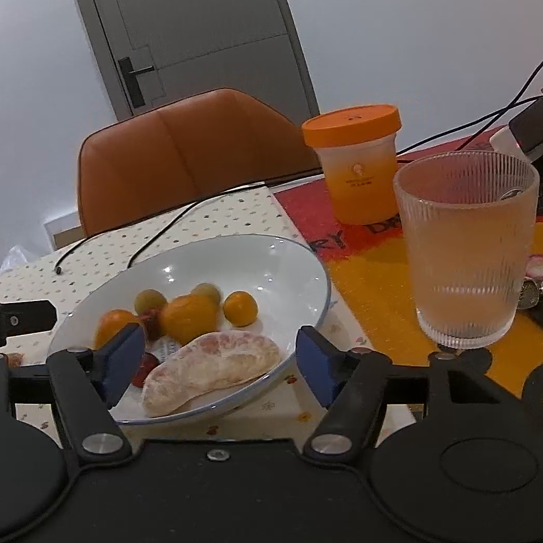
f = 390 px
<question>Ignore everything else; how wide is the small round orange fruit? [inches] Roughly is fine.</question>
<answer>1 inch</answer>
<question>I'd like to know the distance between the orange-lidded tub near (x=356, y=166) and the small round orange fruit near (x=240, y=308).
1) 7 inches 2) 4 inches</question>
<answer>1</answer>
<question>How long would the peeled pomelo segment be if I held it up to a ruler?
1) 2 inches 2) 3 inches 3) 1 inch 4) 6 inches</question>
<answer>2</answer>
<question>Can you tell me which is farther away, the peeled pomelo segment or the small round orange fruit?
1) the small round orange fruit 2) the peeled pomelo segment</question>
<answer>1</answer>
<question>Estimate depth: the orange-lidded tub.
1) 8 inches 2) 3 inches 3) 14 inches 4) 4 inches</question>
<answer>3</answer>
